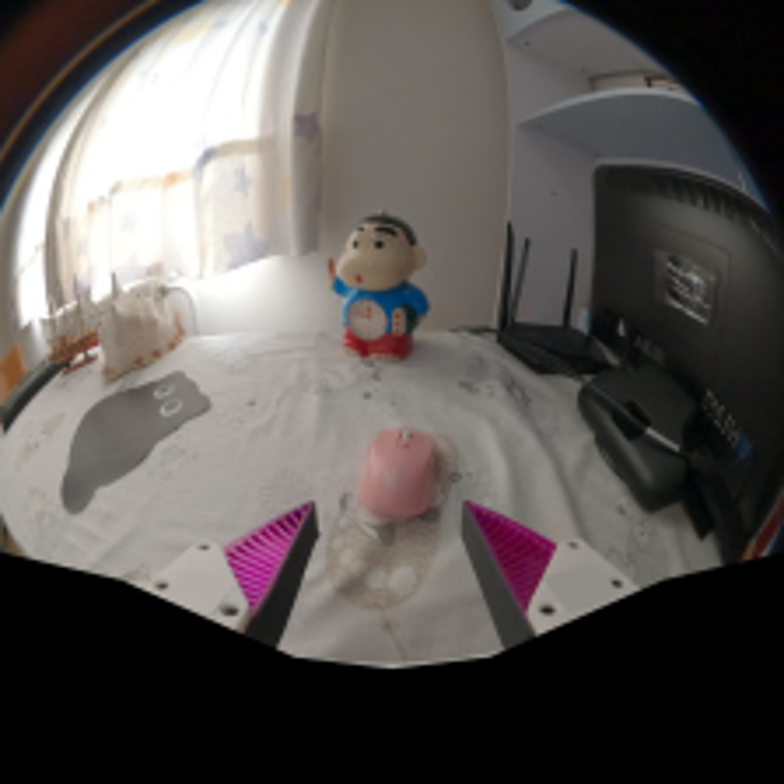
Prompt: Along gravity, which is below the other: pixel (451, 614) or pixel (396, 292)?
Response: pixel (451, 614)

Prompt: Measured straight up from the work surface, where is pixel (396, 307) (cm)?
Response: about 8.8 cm

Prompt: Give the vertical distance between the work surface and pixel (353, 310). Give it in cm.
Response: about 7.5 cm

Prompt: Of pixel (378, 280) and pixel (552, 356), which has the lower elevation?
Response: pixel (552, 356)

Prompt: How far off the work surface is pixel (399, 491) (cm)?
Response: about 2.4 cm

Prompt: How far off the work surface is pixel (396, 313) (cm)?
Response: about 7.9 cm

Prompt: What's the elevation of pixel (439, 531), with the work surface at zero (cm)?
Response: about 0.0 cm

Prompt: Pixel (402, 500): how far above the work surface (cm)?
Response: about 1.9 cm

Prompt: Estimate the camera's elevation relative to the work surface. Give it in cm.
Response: about 22.4 cm

